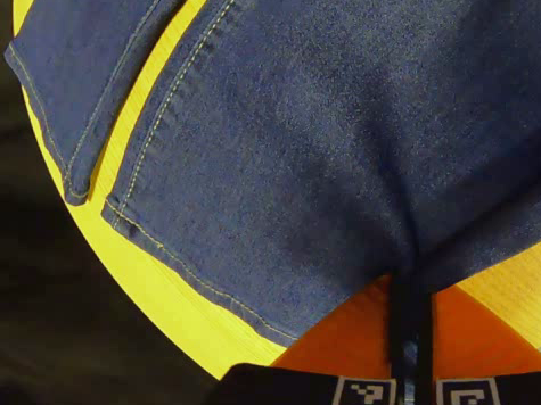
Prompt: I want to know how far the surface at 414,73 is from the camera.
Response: 10cm

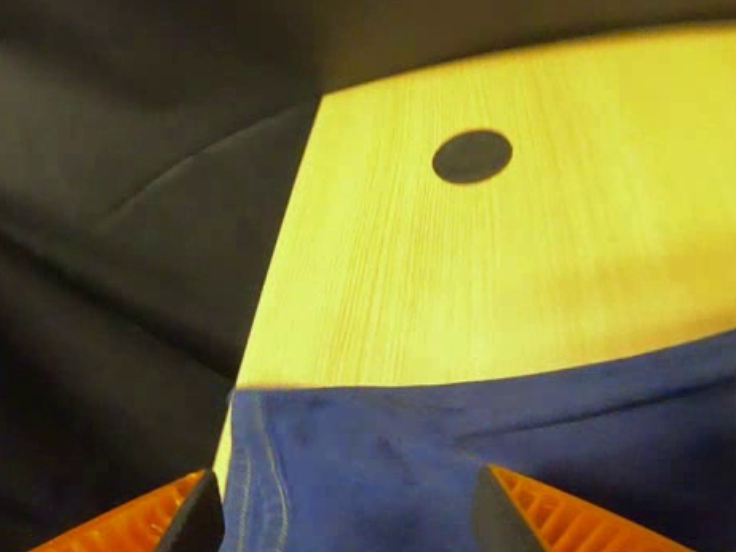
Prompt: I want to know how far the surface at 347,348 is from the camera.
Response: 23cm

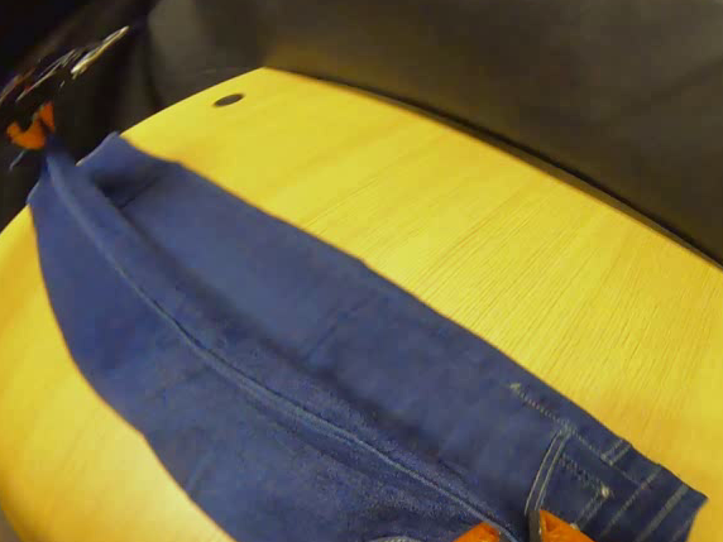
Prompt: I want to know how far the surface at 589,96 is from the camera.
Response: 29cm

